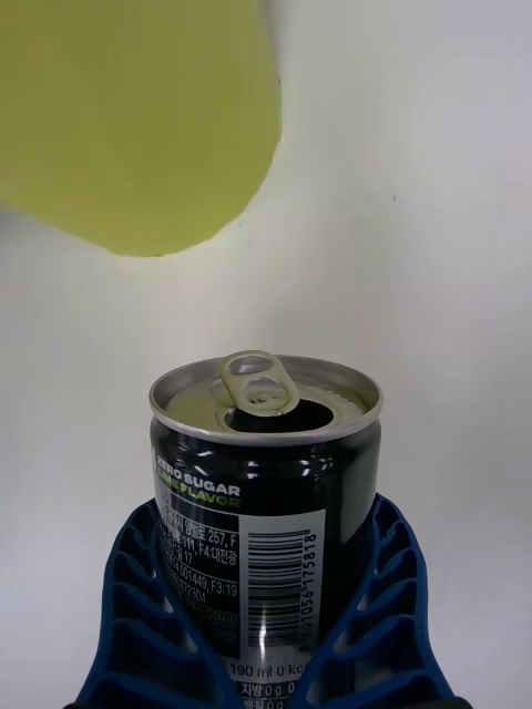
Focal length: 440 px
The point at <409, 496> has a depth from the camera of 206 mm.
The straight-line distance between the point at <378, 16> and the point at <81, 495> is 331 mm.
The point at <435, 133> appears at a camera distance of 231 mm.
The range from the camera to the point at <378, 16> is 251 mm.
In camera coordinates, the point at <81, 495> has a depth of 256 mm.
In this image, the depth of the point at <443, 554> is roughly 198 mm.
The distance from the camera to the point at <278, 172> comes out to 253 mm.
